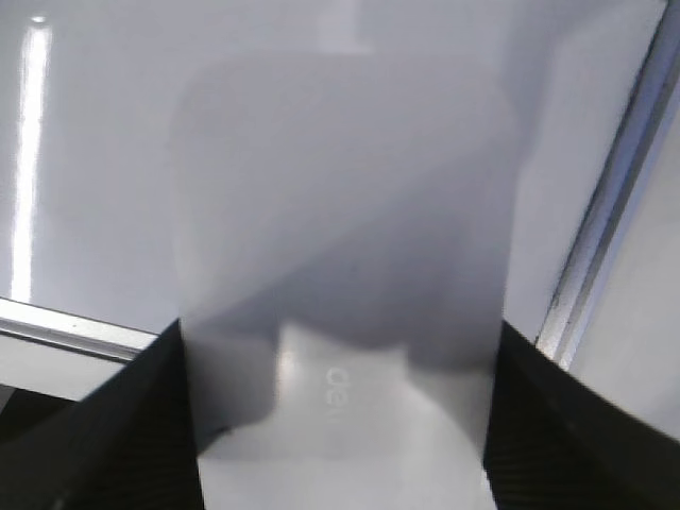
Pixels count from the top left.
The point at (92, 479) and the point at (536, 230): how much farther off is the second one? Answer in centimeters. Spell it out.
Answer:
Seventeen centimetres
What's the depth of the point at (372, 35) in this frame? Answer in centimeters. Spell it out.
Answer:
Twenty-two centimetres
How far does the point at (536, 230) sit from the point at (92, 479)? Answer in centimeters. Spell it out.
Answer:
Twenty-one centimetres
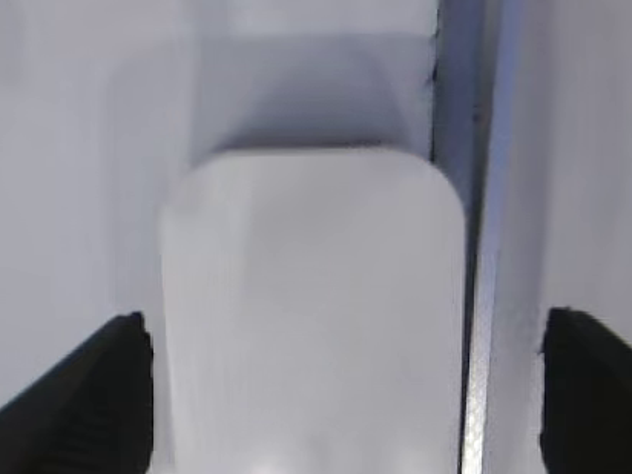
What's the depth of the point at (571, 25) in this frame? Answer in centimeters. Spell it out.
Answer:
Eighteen centimetres
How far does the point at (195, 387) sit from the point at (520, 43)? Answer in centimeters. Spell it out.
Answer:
Eleven centimetres
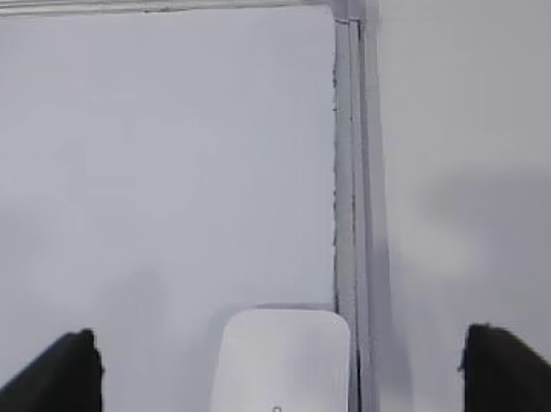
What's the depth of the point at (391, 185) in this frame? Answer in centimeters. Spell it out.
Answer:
Forty-five centimetres
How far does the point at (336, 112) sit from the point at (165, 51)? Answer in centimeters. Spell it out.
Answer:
Fourteen centimetres
